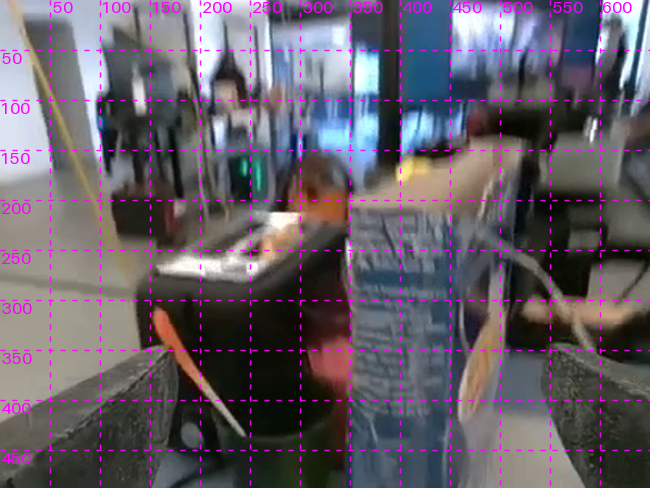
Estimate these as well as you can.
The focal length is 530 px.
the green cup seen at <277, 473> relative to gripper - 1 inch to the left, 7 inches down, 7 inches forward
